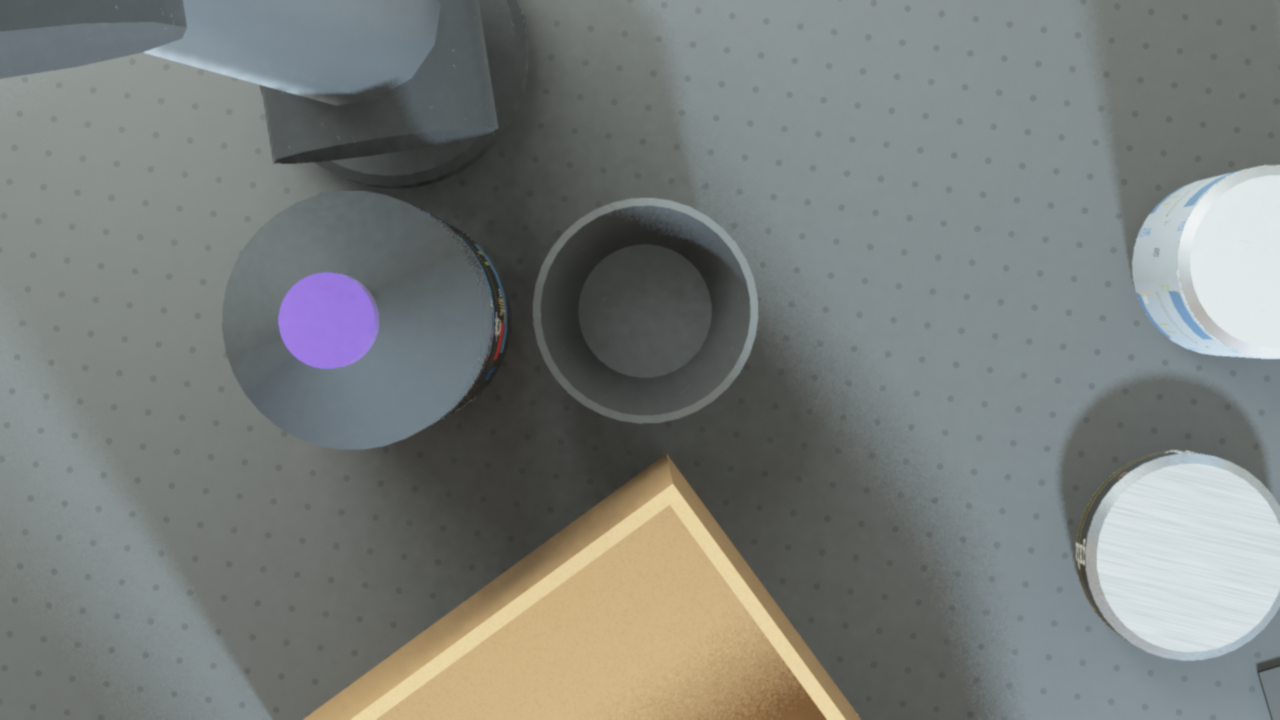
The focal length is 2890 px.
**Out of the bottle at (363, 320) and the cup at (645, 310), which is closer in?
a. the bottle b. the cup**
a

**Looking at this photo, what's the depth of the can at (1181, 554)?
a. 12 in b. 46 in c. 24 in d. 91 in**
b

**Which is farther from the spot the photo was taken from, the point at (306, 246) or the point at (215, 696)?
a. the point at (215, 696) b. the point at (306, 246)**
a

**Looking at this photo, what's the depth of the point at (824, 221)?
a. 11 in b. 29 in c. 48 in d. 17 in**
c

